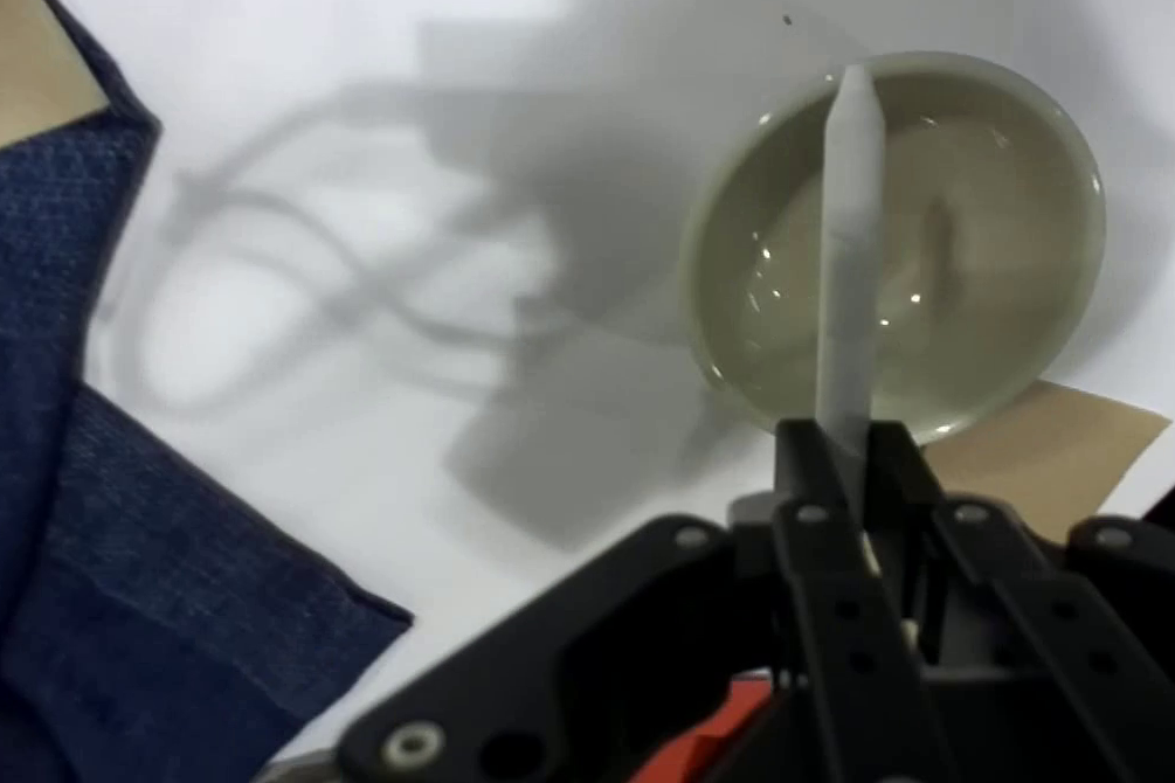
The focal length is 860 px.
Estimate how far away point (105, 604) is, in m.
0.355
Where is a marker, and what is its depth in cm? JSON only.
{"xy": [851, 267], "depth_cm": 16.2}
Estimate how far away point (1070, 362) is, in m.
0.358
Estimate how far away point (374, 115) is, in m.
0.287
